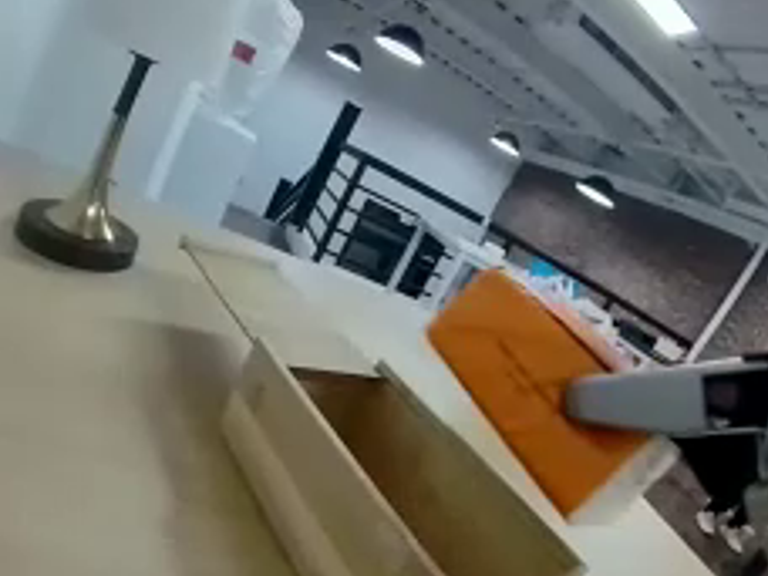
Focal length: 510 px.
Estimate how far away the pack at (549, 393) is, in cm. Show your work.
Actual size: about 8.2 cm
Edge pixels: (499, 431), (613, 347)
Apparent size = sqrt((613 - 499)^2 + (431 - 347)^2) = 142 px
Depth = focal length * actual size / apparent size = 510 * 8.2 / 142 = 29.5 cm
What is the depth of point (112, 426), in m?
0.297
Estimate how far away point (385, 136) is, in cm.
471.1
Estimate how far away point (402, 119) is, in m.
4.668
